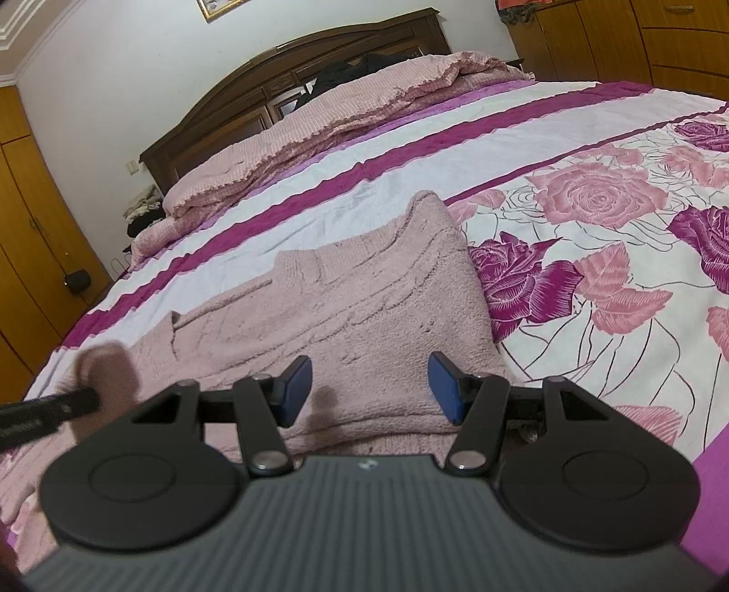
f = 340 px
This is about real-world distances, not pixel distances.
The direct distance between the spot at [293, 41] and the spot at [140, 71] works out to 108.5 centimeters.
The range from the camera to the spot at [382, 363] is 16.9 centimeters.
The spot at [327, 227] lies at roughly 38.3 centimeters from the camera.
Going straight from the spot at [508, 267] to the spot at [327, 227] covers 23.7 centimeters.
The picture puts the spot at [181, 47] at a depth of 152.5 centimeters.
